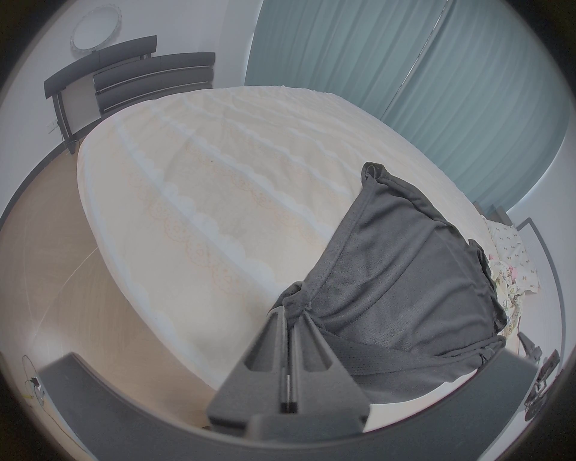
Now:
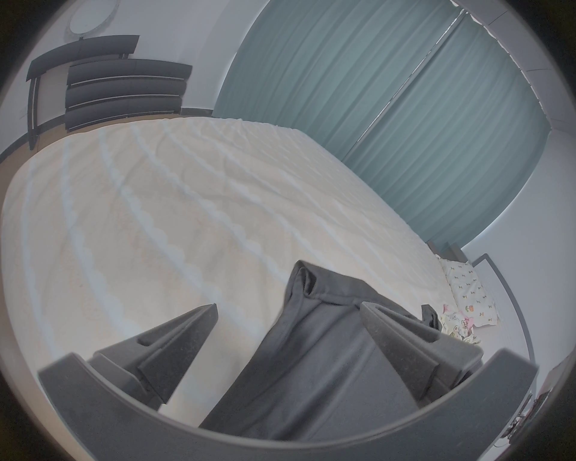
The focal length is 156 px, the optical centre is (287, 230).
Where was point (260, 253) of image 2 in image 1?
[337, 157]
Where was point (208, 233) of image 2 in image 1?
[299, 142]
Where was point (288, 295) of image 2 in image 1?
[364, 178]
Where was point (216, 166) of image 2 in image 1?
[285, 112]
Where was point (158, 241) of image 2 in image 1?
[267, 143]
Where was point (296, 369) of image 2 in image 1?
[381, 223]
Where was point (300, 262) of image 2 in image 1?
[367, 163]
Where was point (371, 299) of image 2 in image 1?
[424, 203]
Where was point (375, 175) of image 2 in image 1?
[415, 133]
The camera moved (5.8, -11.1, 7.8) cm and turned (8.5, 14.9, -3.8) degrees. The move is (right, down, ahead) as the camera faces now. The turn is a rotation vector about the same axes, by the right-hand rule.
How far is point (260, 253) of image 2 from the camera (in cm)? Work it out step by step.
In image 1: (337, 157)
Lens distortion: too large to triangulate
Depth ≈ 19.8 cm
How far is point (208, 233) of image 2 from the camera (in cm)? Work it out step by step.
In image 1: (299, 142)
Lens distortion: too large to triangulate
Depth ≈ 17.5 cm
